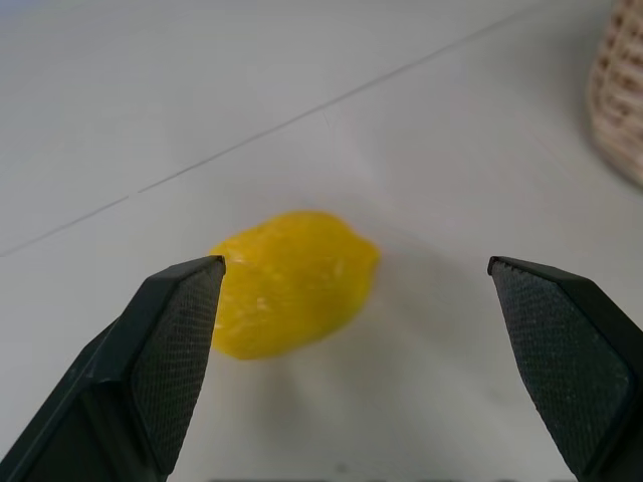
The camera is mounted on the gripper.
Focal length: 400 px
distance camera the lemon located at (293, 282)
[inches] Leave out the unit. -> 5.5
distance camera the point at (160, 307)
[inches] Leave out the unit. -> 2.7
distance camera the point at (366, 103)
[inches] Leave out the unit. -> 9.0
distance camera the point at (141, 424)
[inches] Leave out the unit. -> 2.4
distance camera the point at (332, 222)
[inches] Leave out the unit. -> 6.0
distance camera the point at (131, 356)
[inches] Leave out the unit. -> 2.3
